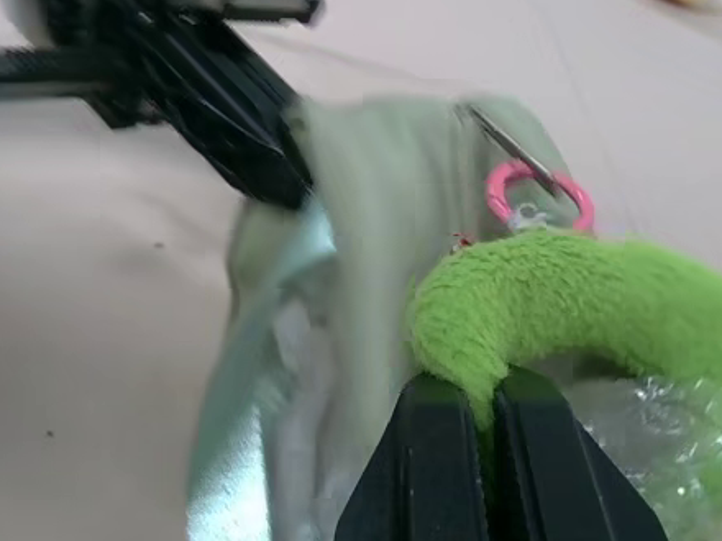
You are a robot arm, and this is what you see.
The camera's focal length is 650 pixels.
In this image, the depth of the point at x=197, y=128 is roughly 18.4 centimeters.
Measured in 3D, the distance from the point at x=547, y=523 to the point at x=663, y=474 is 4.4 centimeters.
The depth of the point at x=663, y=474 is 9.4 centimeters.
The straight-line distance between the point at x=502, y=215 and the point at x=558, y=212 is 1.6 centimeters.
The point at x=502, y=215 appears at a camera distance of 12.5 centimeters.
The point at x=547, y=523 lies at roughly 6.1 centimeters from the camera.
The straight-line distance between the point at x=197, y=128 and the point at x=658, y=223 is 32.5 centimeters.
